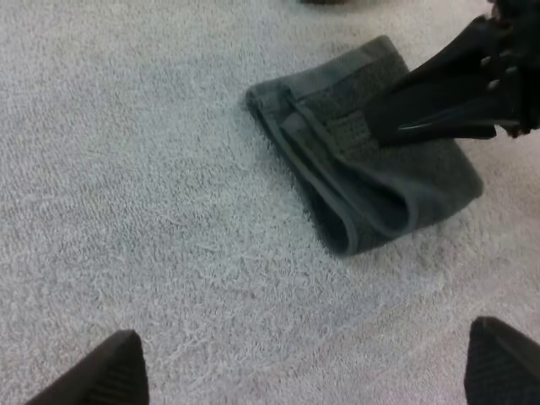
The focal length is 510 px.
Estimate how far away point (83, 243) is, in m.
0.261
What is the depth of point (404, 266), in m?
0.356
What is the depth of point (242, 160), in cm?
32.5
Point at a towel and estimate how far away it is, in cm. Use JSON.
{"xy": [368, 193], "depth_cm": 33.5}
